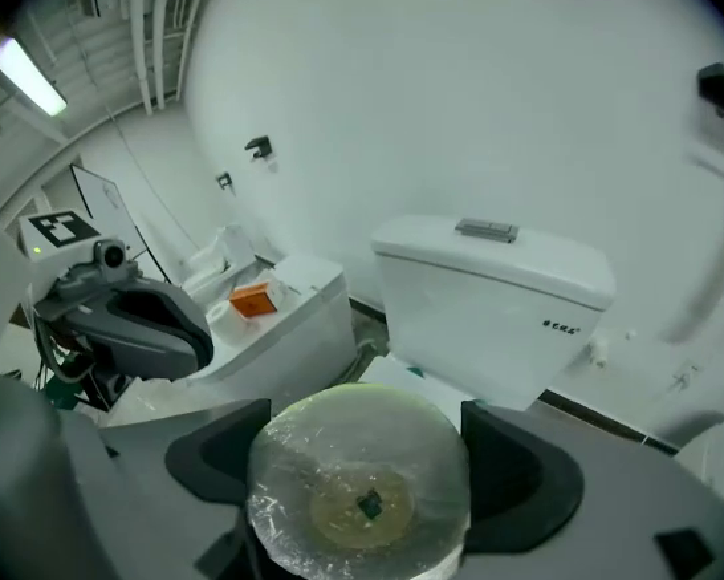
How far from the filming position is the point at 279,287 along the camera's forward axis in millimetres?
665

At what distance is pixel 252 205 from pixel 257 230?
0.317m

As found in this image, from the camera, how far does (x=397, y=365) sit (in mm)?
450

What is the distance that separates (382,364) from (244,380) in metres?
0.464

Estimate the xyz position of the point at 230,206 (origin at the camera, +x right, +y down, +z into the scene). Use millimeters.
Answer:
(-1598, -1038, 2113)

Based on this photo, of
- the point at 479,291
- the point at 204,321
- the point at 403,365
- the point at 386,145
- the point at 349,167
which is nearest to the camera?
the point at 204,321

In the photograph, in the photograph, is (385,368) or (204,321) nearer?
(204,321)

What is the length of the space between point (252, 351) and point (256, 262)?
123.5 cm

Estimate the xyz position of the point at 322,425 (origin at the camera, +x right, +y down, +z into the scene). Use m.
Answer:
(-0.014, 0.047, 0.060)

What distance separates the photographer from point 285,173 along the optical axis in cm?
101.1

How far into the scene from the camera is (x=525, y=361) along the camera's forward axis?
249 millimetres

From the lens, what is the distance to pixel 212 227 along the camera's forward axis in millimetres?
2346

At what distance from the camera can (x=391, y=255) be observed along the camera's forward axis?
1.070 ft

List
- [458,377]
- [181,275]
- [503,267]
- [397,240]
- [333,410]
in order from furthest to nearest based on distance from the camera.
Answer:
[181,275] > [458,377] > [397,240] > [503,267] > [333,410]

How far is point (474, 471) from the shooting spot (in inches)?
2.29

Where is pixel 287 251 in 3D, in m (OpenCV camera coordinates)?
(-0.629, -0.329, 1.625)

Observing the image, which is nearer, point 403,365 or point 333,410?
point 333,410

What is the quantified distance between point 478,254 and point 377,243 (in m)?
0.161

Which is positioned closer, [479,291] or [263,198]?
[479,291]

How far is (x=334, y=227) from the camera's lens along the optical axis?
1003 mm

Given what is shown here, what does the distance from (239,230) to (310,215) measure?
0.666 m

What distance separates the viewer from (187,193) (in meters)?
1.976

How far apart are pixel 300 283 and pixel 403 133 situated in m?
0.602
